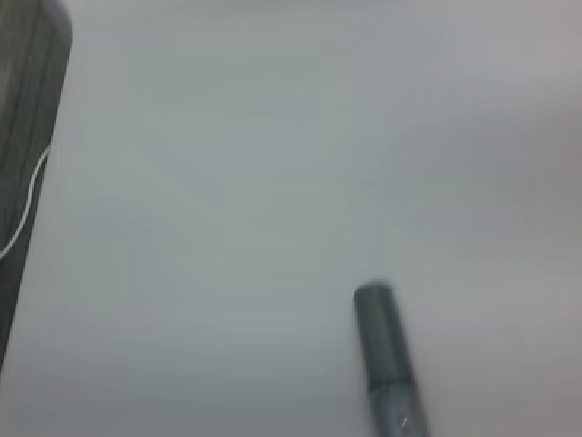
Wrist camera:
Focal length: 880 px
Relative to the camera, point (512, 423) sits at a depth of 0.251 m.
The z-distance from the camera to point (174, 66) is 0.347 m.
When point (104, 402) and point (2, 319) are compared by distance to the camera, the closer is point (104, 402).
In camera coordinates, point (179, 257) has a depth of 0.296 m.
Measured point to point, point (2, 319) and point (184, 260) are 0.956 m apart.
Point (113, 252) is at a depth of 0.300 m.
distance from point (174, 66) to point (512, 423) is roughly 0.185 m
